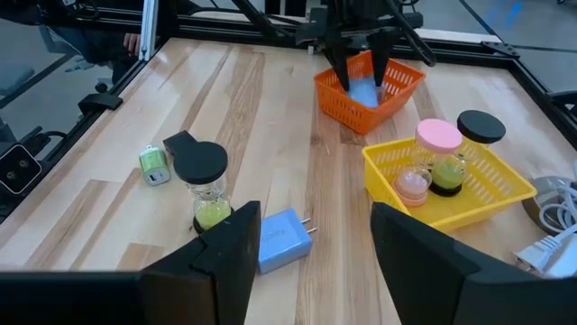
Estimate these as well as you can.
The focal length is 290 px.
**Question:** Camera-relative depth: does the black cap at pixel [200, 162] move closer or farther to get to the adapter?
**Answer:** Farther.

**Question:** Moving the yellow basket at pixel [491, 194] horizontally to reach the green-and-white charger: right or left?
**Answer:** Left.

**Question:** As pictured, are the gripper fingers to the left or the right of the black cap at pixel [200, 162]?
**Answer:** Right.

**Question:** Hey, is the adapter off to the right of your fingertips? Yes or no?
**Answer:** Yes.

